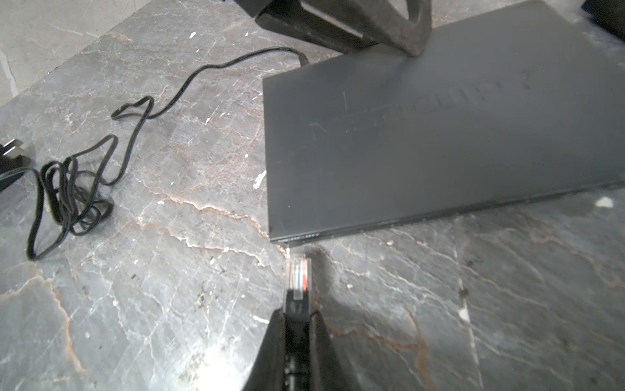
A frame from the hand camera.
How far back from the lens is pixel (250,205)?
5.3 in.
At what distance from the camera does pixel (527,60) appear?
4.3 in.
Does the camera see pixel (242,191) at a greater distance than pixel (388,155)?
Yes.
Estimate the distance that separates pixel (242,191) and pixel (319,286).
2.8 in.
So how far away from us is pixel (500,338) in this picture?
3.3 in.
So how far away from us is pixel (319,286) in this picture?
4.2 in.
Compute the depth of pixel (221,361) in camera coordinates.
4.0 in.
how far is it pixel (250,205) to pixel (500,338)
5.0 in.
